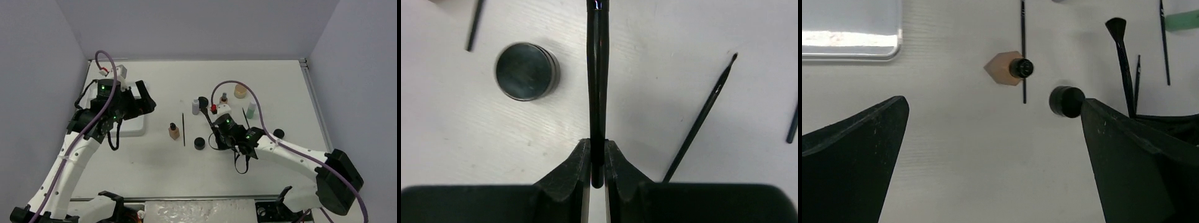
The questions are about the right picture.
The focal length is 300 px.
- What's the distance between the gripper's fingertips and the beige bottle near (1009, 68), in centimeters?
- Approximately 17.6 cm.
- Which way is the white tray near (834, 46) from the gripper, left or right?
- Left!
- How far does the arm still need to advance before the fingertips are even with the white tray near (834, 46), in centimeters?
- Still 14.9 cm.
